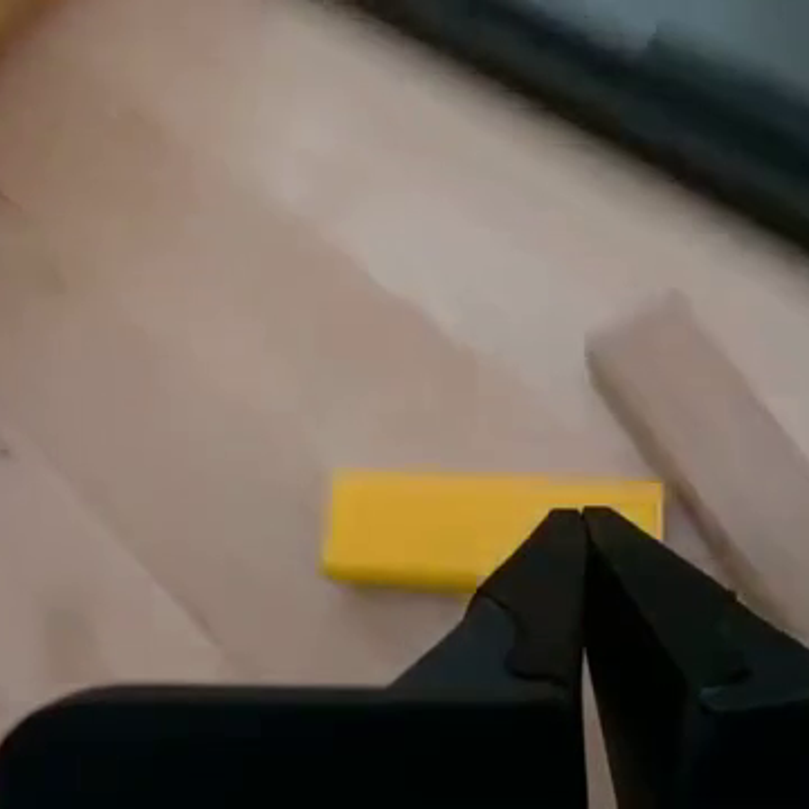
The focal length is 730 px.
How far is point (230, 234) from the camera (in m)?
0.21
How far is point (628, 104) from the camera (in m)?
0.18
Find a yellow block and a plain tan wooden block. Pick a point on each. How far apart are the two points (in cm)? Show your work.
Yellow block: pixel (425, 531), depth: about 16.1 cm
Plain tan wooden block: pixel (805, 562), depth: about 14.3 cm
Offset across the image: about 7.7 cm
Depth offset = 16.1 - 14.3 = 1.8 cm
Distance = sqrt(offset across the image^2 + depth offset^2) = sqrt(7.7^2 + 1.8^2) = 7.9 cm
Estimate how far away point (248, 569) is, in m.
0.18
